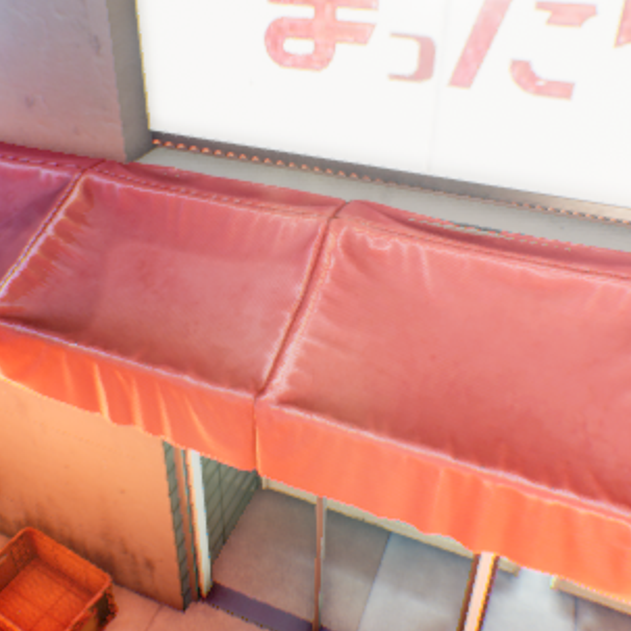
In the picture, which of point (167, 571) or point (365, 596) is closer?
point (167, 571)

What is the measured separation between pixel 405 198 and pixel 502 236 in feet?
1.61

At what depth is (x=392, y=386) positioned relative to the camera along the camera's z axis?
2460 millimetres

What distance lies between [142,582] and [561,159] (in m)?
4.54

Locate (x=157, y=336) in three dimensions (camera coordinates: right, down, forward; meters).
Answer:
(-0.64, 0.07, 2.69)

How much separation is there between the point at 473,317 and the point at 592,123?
2.94 feet

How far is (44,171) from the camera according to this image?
3166 millimetres

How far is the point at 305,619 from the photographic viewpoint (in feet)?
17.8

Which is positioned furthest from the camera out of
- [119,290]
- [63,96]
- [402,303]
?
[63,96]

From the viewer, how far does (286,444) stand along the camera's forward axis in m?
2.41

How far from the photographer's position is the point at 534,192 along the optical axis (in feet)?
9.24

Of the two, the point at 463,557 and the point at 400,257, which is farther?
the point at 463,557

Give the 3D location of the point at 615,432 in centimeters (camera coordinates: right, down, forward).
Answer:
(96, 36, 225)

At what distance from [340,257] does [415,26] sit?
984 mm

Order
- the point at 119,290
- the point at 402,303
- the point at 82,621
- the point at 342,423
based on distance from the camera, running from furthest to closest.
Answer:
the point at 82,621, the point at 119,290, the point at 402,303, the point at 342,423

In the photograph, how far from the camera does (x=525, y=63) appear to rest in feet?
8.32

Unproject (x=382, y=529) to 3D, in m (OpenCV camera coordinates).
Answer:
(0.57, 1.84, 6.12)

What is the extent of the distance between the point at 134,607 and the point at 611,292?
4566 mm

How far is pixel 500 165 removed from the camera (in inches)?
110

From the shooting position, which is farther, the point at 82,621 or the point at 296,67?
the point at 82,621

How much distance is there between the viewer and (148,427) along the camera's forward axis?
2.67 m

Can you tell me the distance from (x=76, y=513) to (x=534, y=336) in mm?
4122

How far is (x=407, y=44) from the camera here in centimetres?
265
